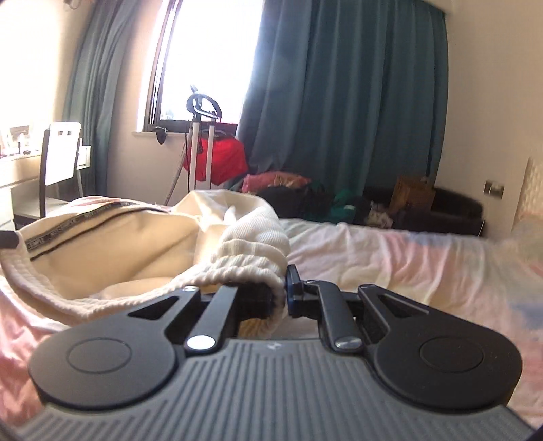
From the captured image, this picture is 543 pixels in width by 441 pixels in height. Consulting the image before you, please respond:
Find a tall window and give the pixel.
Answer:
(204, 61)

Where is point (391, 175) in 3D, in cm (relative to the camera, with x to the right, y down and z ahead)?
(86.9, -27.3, 178.5)

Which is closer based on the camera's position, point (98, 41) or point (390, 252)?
point (390, 252)

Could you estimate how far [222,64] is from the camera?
166.5 centimetres

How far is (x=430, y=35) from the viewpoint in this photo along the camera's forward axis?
1.459 metres

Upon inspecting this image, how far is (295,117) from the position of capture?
5.250 ft

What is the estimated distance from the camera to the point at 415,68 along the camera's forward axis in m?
1.560

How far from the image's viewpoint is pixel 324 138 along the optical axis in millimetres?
1664

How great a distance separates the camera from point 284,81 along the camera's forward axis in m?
1.539

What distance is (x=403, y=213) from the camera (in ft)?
3.818

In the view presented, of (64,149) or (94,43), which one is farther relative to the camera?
(94,43)

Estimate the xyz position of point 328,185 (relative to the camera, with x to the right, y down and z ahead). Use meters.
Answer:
(0.363, -0.186, 1.765)

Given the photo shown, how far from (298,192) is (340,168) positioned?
2.060 ft

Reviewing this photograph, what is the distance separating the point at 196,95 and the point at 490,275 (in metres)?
1.351

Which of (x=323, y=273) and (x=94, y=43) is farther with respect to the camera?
(x=94, y=43)

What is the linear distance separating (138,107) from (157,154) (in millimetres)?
419

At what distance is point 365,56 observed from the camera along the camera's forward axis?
59.92 inches

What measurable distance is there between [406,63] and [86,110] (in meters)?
2.526

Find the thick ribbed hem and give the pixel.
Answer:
[251, 259]
